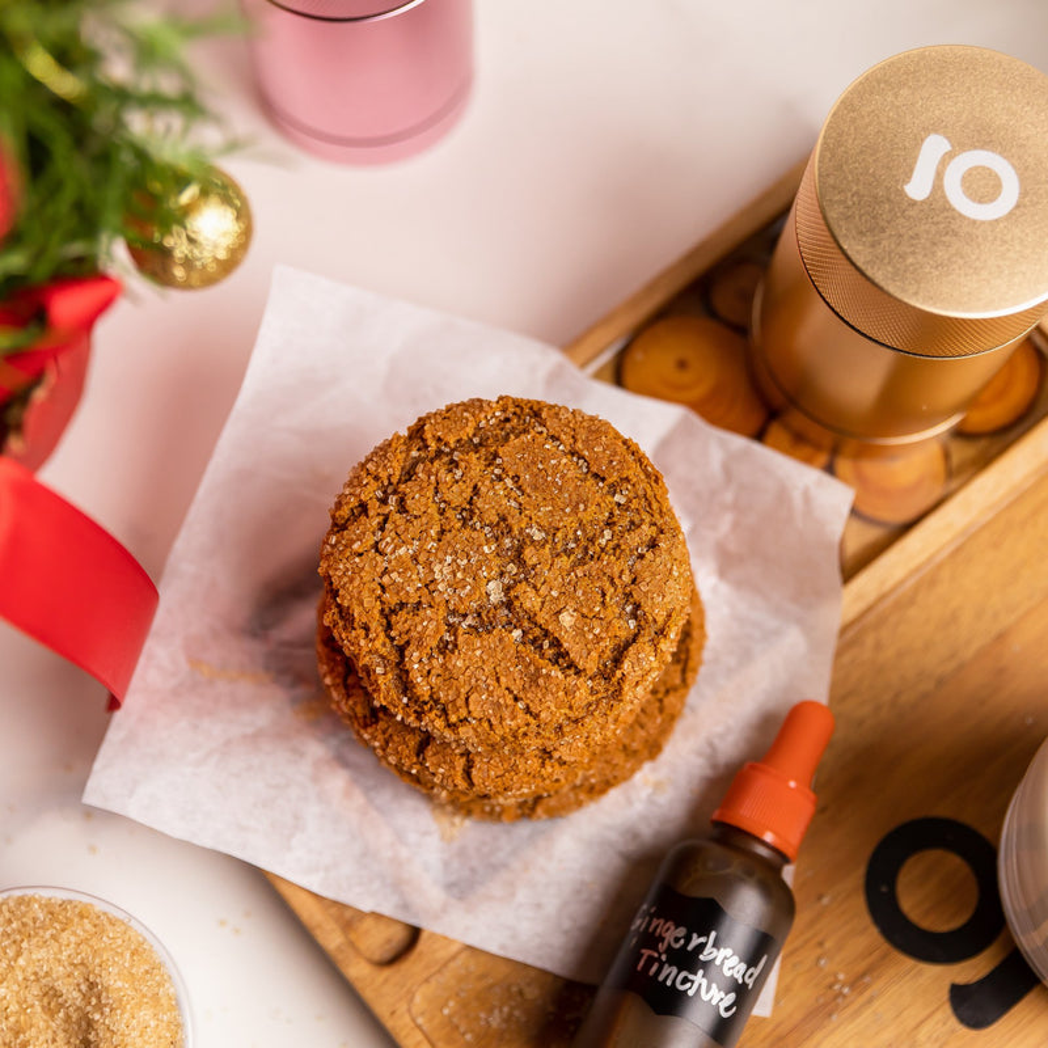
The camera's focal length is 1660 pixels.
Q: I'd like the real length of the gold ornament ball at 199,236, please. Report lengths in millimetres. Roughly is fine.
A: about 29 mm
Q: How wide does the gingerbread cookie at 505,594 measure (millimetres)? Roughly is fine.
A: about 73 mm
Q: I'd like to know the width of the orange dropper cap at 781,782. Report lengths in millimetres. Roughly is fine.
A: about 16 mm
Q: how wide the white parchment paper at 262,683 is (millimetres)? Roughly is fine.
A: about 142 mm
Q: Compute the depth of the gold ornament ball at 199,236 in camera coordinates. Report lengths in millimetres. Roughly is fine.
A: about 378 mm
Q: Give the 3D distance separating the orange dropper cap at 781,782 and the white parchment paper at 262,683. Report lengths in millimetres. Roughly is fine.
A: about 120 mm
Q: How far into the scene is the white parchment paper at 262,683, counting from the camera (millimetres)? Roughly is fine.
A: about 383 mm
